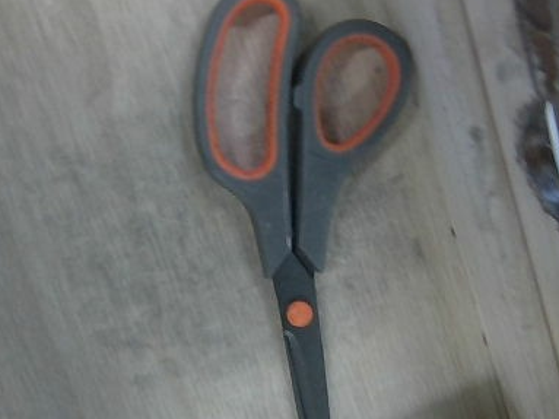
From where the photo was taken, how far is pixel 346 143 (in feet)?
0.813

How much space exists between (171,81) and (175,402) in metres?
0.120

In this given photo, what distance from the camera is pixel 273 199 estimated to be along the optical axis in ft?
0.799

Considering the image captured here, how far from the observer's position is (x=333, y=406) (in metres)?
0.269

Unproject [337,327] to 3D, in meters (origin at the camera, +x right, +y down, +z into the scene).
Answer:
(0.023, 0.046, 0.265)

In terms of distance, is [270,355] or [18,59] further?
[270,355]

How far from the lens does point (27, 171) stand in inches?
9.32

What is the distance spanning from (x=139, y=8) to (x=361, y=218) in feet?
0.365

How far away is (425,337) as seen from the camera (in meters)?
0.271

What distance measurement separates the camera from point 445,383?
0.275m

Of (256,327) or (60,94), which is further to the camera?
(256,327)

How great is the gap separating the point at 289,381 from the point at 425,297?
0.208ft

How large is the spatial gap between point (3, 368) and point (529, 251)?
192 millimetres

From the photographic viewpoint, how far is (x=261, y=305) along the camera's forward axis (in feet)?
0.847

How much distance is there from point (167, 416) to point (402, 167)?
0.131m

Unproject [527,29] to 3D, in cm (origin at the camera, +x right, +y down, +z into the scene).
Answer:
(6.8, -4.9, 18.8)

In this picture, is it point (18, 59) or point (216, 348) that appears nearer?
point (18, 59)

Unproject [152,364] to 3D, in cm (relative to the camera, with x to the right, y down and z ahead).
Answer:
(-4.8, 5.8, 25.4)

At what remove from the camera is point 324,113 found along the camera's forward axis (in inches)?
9.95

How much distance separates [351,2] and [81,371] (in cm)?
16.8

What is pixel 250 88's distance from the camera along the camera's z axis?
24.6 centimetres
